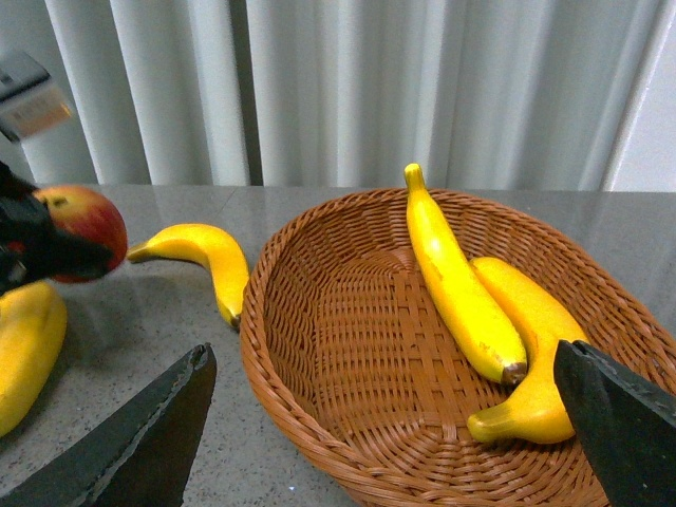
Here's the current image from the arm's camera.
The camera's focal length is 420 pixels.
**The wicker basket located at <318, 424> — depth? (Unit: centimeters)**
18.7 centimeters from the camera.

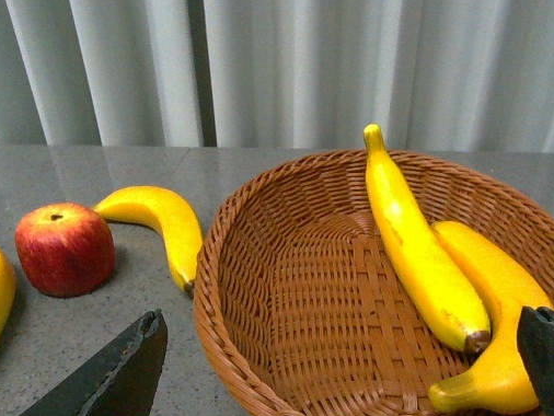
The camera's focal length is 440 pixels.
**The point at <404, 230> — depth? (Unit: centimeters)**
33.2 centimeters from the camera.

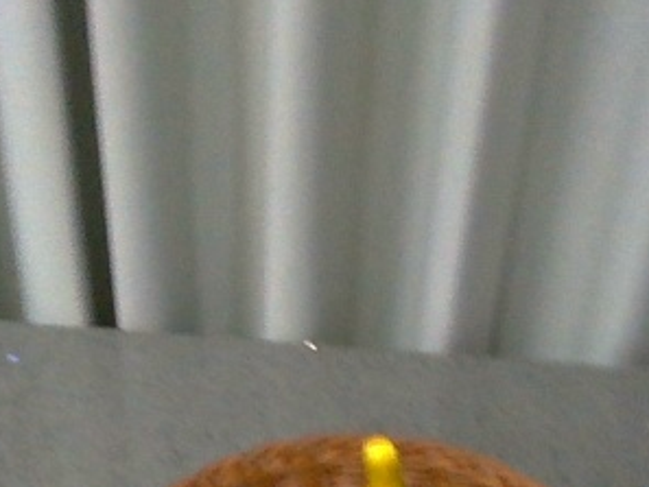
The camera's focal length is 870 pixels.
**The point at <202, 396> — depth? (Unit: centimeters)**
59.0 centimeters from the camera.

